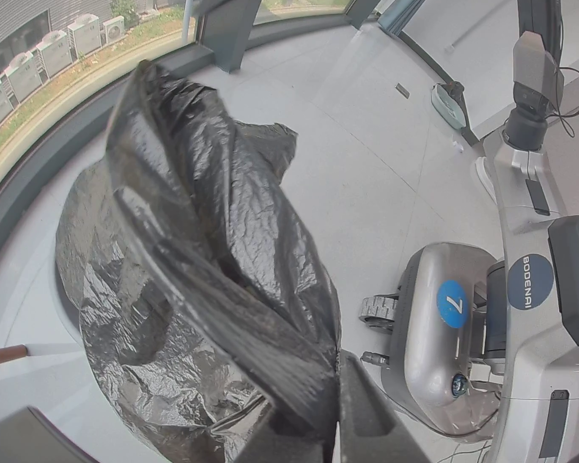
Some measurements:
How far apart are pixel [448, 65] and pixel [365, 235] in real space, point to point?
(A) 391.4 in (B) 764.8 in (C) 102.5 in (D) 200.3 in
(C)
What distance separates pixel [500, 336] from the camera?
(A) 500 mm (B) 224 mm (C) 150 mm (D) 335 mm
(B)
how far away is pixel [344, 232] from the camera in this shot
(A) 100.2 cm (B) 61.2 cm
(B)
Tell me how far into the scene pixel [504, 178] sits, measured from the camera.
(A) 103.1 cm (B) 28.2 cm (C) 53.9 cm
(B)
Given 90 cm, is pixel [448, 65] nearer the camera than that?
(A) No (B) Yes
(A)
